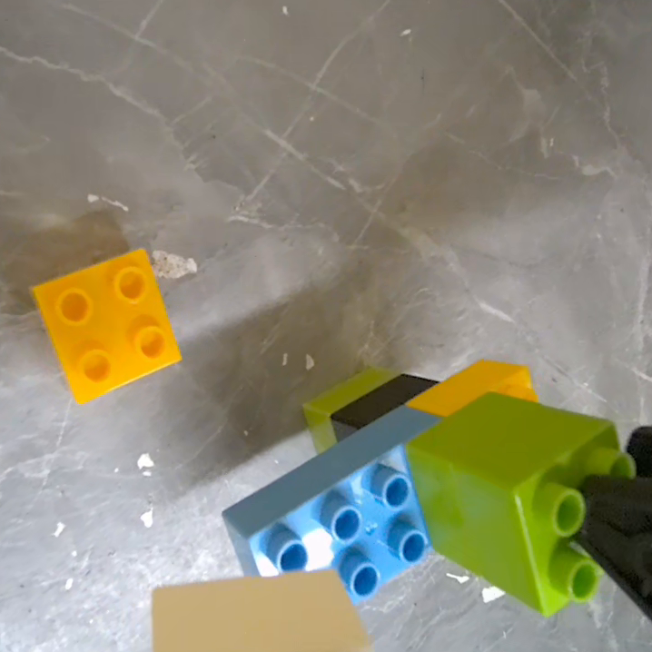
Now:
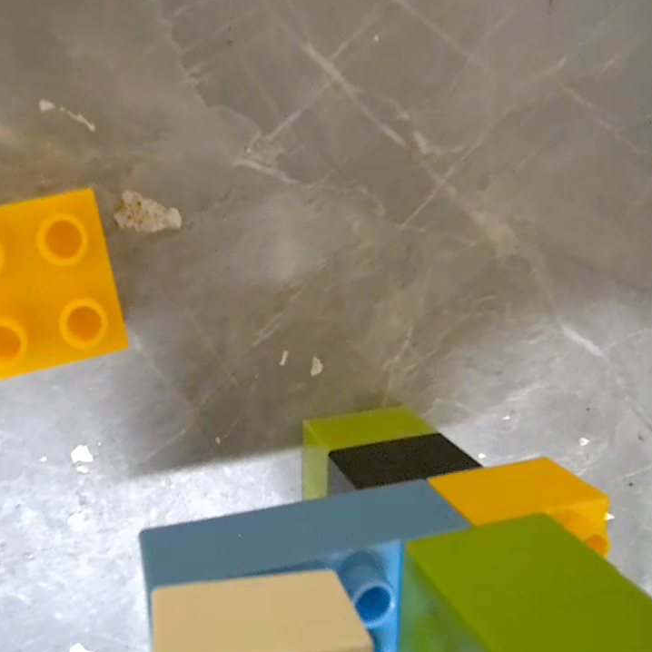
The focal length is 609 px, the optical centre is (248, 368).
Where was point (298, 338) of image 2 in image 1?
[293, 342]
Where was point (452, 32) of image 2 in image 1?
[362, 107]
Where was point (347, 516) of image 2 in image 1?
[355, 448]
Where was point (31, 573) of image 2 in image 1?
[116, 569]
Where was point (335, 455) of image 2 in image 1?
[336, 415]
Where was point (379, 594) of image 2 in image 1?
[399, 484]
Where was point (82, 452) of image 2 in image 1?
[145, 459]
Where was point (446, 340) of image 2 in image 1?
[399, 327]
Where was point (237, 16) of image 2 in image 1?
[216, 117]
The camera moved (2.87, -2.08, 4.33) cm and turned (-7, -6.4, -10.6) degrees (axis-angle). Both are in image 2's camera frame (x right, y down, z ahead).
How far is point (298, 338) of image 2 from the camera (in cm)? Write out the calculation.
In image 1: (293, 342)
Lens distortion: small
Corrected for the turn = (293, 342) rotated by (7, 6.4, 10.6) degrees = (374, 282)
Parallax in x = 374 − 298 = 76 px
Pixels from centre = 374 − 248 = 126 px
Depth = (focal length × move right − pixels from centre × move ahead) ÷ parallax = (609 × 2.87 − 126 × 4.33) ÷ 76 = (1747.83 − 545.58) ÷ 76 = 1202.25 ÷ 76 = 15.8 cm
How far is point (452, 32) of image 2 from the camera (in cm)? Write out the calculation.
In image 1: (362, 107)
Lens distortion: small, but non-square pixels can throw off triangulation
Estimated depth ≈ 14.9 cm
